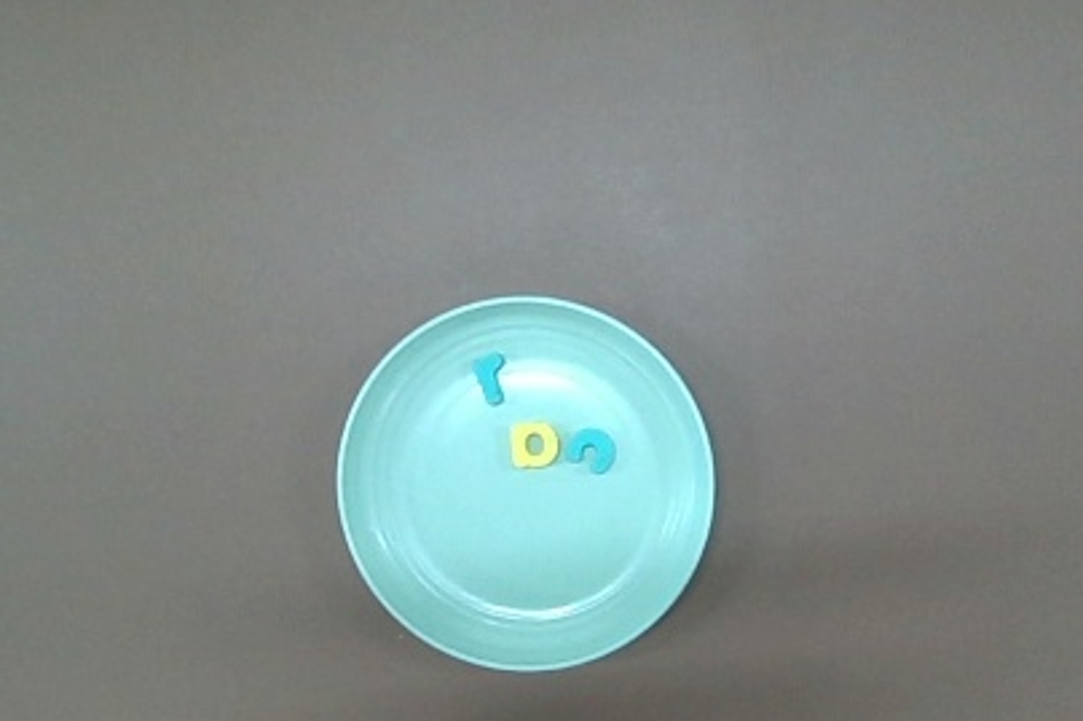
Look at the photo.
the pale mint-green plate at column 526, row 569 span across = 198 mm
